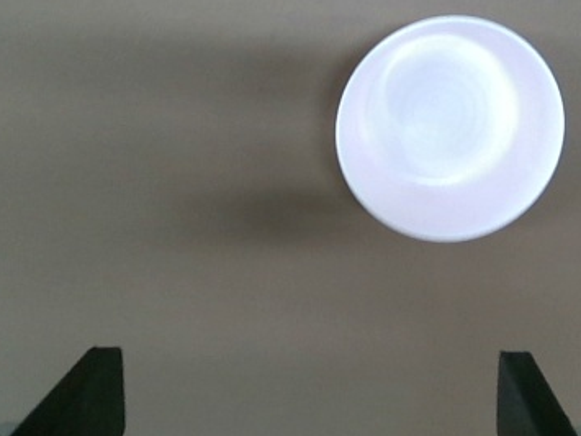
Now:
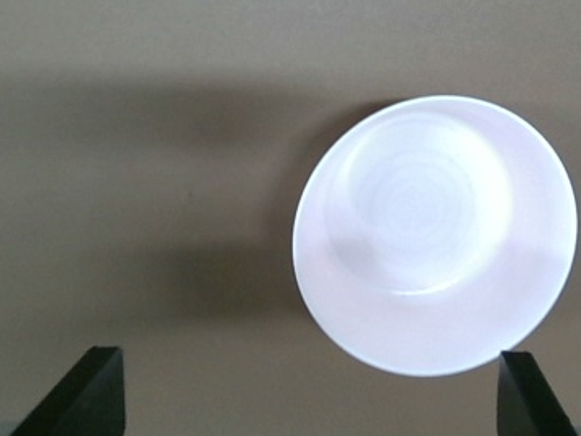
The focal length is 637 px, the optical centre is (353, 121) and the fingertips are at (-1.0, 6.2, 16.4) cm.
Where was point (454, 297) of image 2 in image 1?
[466, 186]
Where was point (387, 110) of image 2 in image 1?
[414, 25]
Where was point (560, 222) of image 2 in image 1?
[552, 130]
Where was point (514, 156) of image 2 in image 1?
[520, 74]
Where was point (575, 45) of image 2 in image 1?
out of view
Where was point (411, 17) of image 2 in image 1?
out of view
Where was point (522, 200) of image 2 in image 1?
[525, 112]
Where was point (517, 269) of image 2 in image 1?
[517, 167]
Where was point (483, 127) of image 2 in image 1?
[496, 48]
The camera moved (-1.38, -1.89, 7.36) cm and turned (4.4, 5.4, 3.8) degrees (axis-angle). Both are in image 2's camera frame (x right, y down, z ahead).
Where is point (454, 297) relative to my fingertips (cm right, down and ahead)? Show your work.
Match in image 1: (466, 186)
Lens distortion: small
Without the rotation = (466, 186) rotated by (-4.4, -5.4, -3.8) degrees = (411, 229)
Shift in y = 229 - 297 = -68 px
Pixels from centre = 229 - 121 = 108 px
Depth = (focal length * move down - pixels from centre * move ahead) / shift = (637 * (-1.89) - 108 * 7.36) / (-68) = (-1203.93 - 794.88) / (-68) = -1998.81 / (-68) = 29.4 cm
Right of the camera = (x - centre x) * depth / focal length = (454 - 353) * 29.4 / 637 = 4.7 cm
Down from the camera = (y - centre y) * depth / focal length = (297 - 121) * 29.4 / 637 = 8.1 cm
Offset = (right, down, depth) - fingertips = (4.7, 8.1, 29.4) - (-1.0, 6.2, 16.4) = (5.7, 1.9, 13.0) cm
If I closed now, would that point be between the fingertips? no
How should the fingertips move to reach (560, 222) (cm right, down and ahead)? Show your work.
Match in image 1: (552, 130)
Lens distortion: small
Without the rotation = (552, 130) rotated by (-4.4, -5.4, -3.8) degrees = (490, 167)
Shift in x = 490 - 560 = -70 px
Pixels from centre = 490 - 353 = 137 px
Depth = (focal length * move right - pixels from centre * move ahead) / shift = (637 * (-1.38) - 137 * 7.36) / (-70) = (-879.06 - 1008.32) / (-70) = -1887.38 / (-70) = 27.0 cm
Right of the camera = (x - centre x) * depth / focal length = (560 - 353) * 27.0 / 637 = 8.8 cm
Down from the camera = (y - centre y) * depth / focal length = (222 - 121) * 27.0 / 637 = 4.3 cm
Offset = (right, down, depth) - fingertips = (8.8, 4.3, 27.0) - (-1.0, 6.2, 16.4) = (9.8, -1.9, 10.6) cm
If I closed now, would that point be between the fingertips? no
